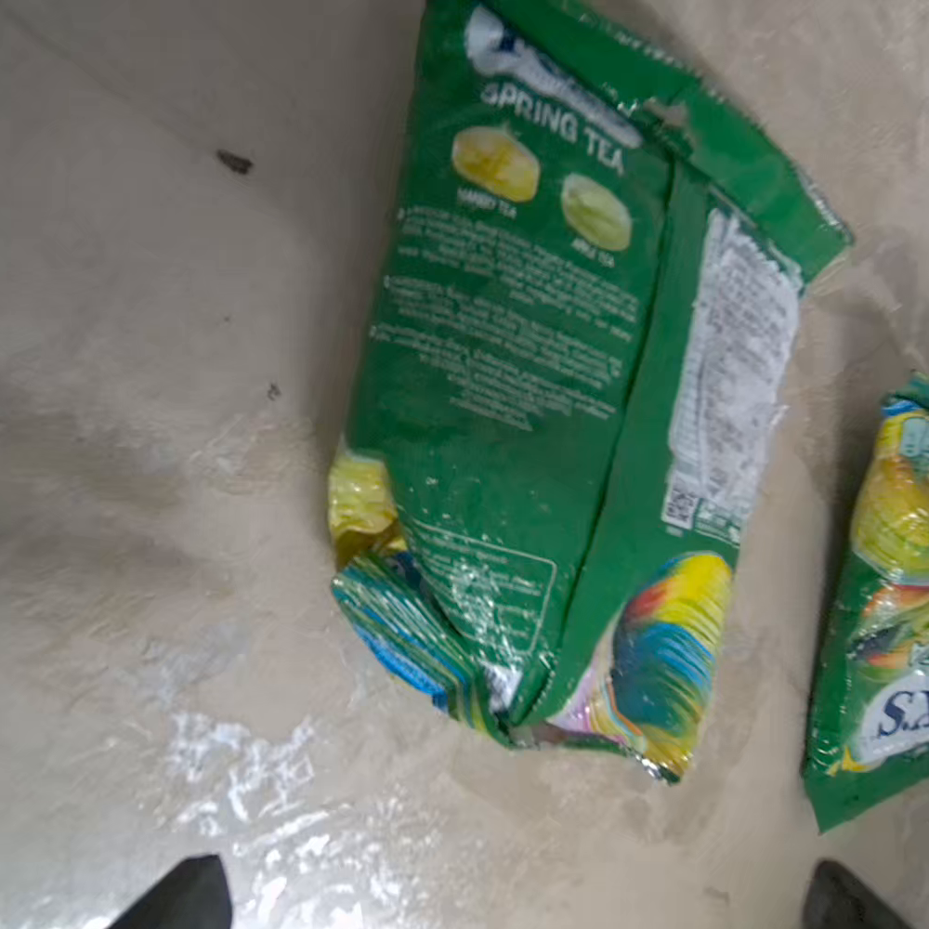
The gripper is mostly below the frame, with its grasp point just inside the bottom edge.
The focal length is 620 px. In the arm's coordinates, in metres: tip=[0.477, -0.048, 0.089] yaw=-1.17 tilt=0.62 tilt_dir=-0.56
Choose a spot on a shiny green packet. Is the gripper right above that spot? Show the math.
Shiny green packet: pixel (523, 385)
Going straight down, the gripper lands at: (359, 725)
Offset right in the picture ≈ 0.026 m
Offset up in the picture ≈ 0.076 m
Picture right, in the arm's axes = (cos(yaw), sin(yaw)) = (cos(-1.17), sin(-1.17)) = (0.390, -0.921)
Picture up, in the arm's axes = (-sin(yaw), cos(yaw)) = (0.921, 0.390)
Move = offset right × picture right + offset up × picture up = 0.026 × (0.390, -0.921) + 0.076 × (0.921, 0.390) = (0.080, 0.006) m
Goal = tip + move = (0.477, -0.048) + (0.080, 0.006) = (0.557, -0.042) m
Distance to move = √(0.080² + 0.006²) = 0.080 m
Lined up (within 0.02 m)? 0.080 ≥ 0.02, so no
